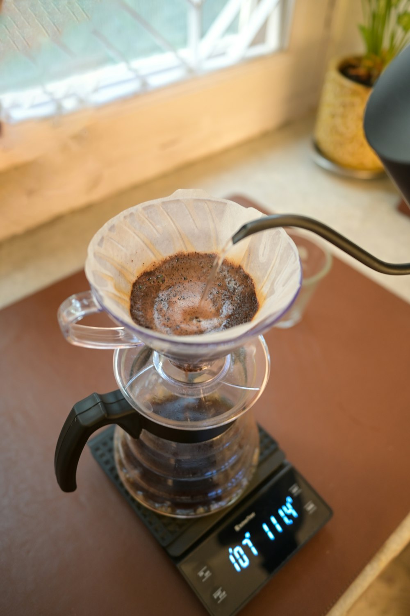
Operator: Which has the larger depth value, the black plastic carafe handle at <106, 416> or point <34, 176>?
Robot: point <34, 176>
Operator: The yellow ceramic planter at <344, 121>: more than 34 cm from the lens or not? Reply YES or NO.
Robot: YES
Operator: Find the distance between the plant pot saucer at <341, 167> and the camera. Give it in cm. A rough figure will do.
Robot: 71 cm
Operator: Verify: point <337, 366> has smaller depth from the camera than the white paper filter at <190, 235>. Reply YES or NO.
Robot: NO
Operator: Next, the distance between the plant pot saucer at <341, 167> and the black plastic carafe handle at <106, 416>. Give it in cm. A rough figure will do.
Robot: 45 cm
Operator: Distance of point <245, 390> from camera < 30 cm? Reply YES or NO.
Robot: NO
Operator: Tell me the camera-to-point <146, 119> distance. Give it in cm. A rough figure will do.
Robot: 63 cm
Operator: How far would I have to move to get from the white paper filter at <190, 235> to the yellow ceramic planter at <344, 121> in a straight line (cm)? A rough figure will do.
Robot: 36 cm
